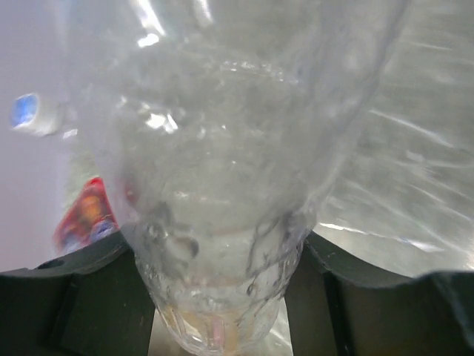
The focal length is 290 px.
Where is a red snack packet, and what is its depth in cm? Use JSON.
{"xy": [89, 222], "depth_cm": 42.5}
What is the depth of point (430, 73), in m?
0.281
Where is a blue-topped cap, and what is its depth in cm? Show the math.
Location: (27, 104)
Edge pixels: (22, 123), (29, 94)
Apparent size = sqrt((29 - 22)^2 + (123 - 94)^2) = 30 px
Real size ≈ 2.5 cm
Distance = focal length * real size / apparent size = 290 * 2.5 / 30 = 24.2 cm
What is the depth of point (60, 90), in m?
0.549
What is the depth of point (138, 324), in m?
0.101
